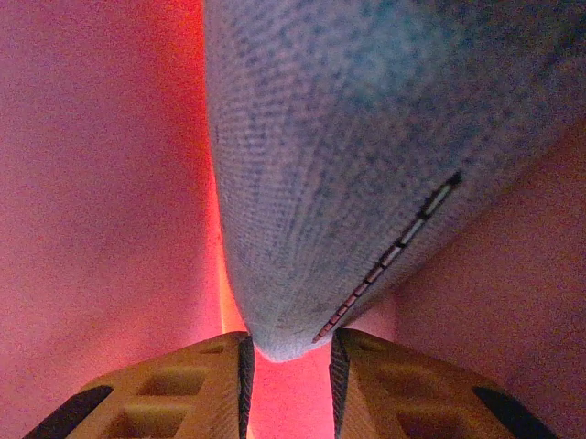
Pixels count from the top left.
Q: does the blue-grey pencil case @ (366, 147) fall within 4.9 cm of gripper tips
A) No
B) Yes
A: A
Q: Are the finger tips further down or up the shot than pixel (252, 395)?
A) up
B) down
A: A
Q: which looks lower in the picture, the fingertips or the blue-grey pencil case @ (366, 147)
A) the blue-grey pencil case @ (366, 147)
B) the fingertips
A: B
